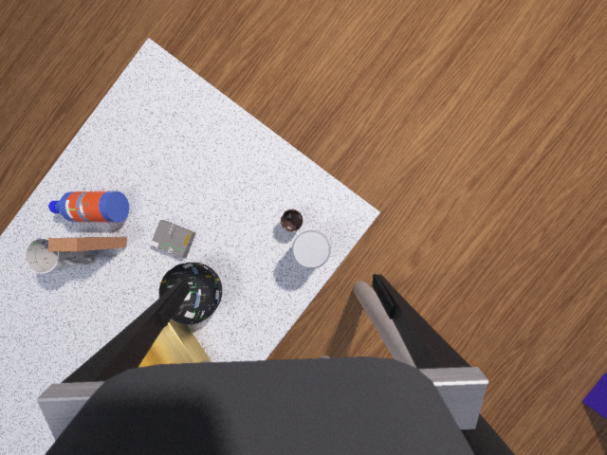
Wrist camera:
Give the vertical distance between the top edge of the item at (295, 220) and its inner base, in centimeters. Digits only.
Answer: 4
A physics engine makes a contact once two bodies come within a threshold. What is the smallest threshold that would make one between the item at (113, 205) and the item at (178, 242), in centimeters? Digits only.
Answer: 8
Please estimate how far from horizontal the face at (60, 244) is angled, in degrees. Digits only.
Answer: 0
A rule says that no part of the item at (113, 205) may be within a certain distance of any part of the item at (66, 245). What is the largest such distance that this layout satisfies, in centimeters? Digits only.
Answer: 3
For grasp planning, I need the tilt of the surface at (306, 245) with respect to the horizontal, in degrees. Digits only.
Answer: 0
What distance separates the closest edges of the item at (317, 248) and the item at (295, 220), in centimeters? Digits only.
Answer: 1
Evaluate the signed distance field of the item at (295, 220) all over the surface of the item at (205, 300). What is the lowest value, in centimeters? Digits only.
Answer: 17
